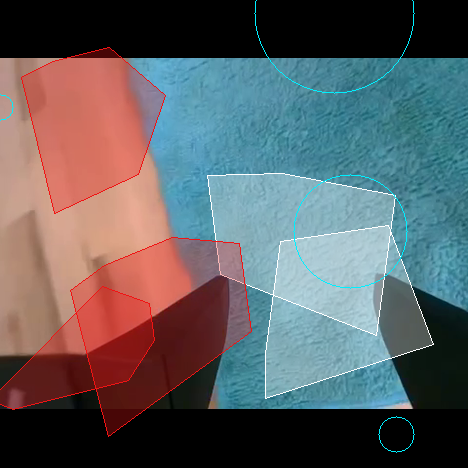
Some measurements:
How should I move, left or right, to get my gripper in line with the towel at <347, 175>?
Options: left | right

right

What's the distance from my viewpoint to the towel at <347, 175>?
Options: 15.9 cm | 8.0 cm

15.9 cm

